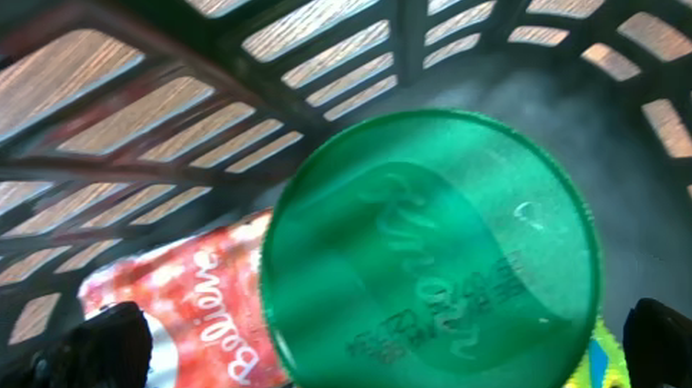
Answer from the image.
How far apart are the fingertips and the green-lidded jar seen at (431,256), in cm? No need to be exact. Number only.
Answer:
2
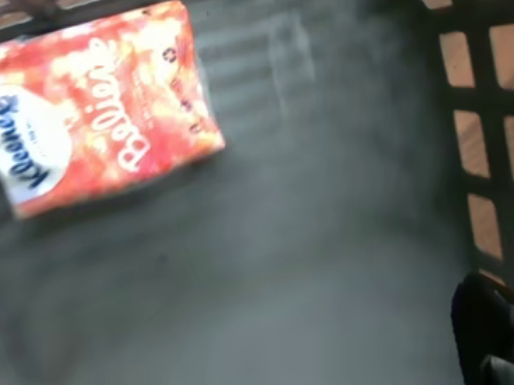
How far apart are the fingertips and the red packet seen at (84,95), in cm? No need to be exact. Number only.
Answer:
8
